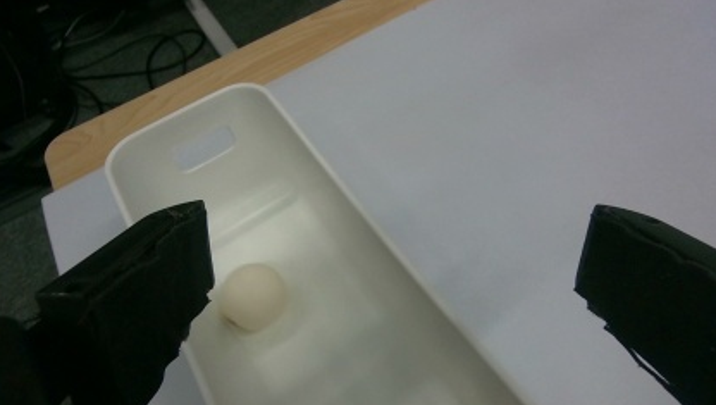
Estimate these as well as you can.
1. Any idea how far pixel (548, 367) is from the ball at (252, 297) in m? Round it. Don't guess: give "n/a" if it isn't shown.
0.19 metres.
2. Which is at a greater distance from the camera, pixel (675, 276) or pixel (154, 50)?
Pixel (154, 50).
